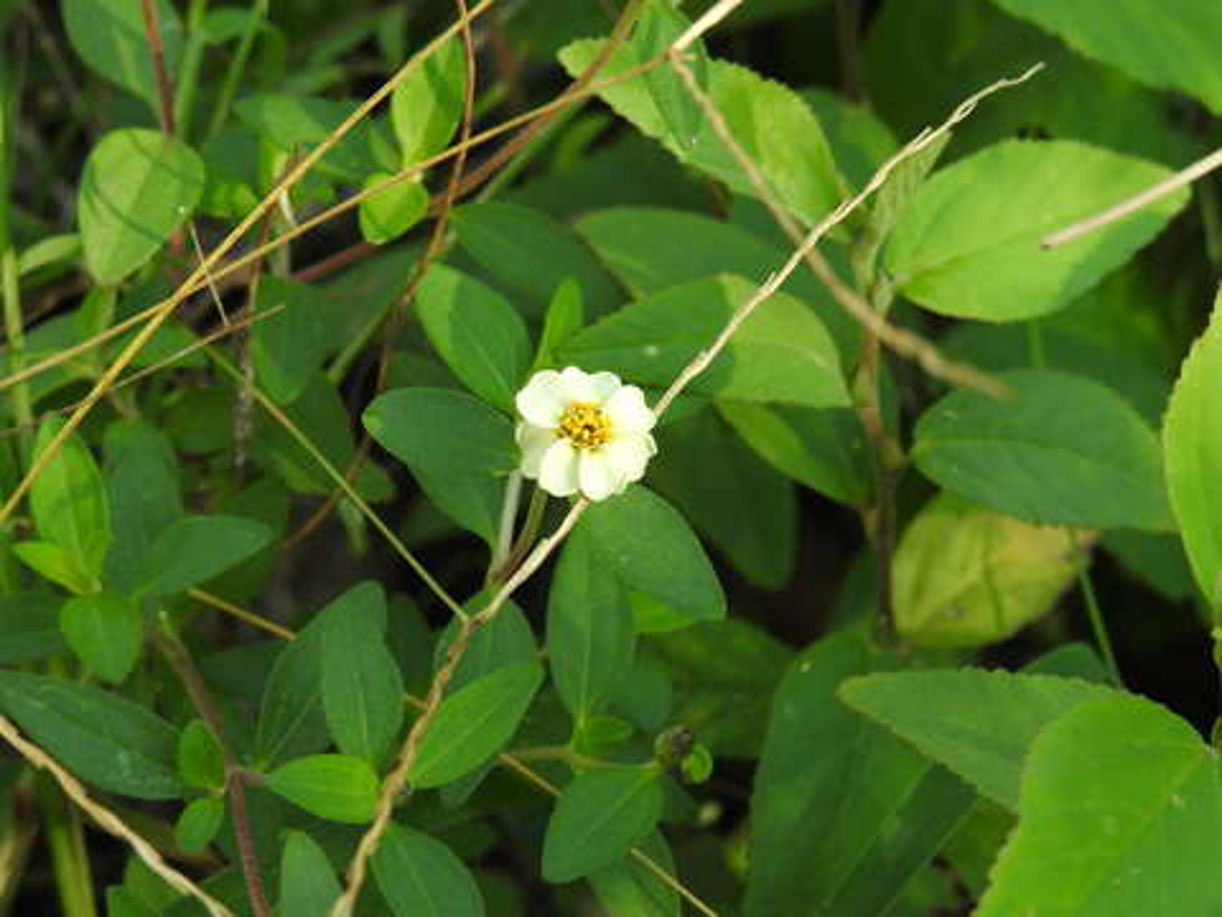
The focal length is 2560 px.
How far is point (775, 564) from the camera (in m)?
0.398
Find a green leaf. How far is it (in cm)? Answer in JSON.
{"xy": [1006, 233], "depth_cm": 33.3}
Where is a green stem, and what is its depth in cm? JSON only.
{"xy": [1095, 612], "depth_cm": 34.7}
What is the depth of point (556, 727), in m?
0.330
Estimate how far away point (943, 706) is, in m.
0.306
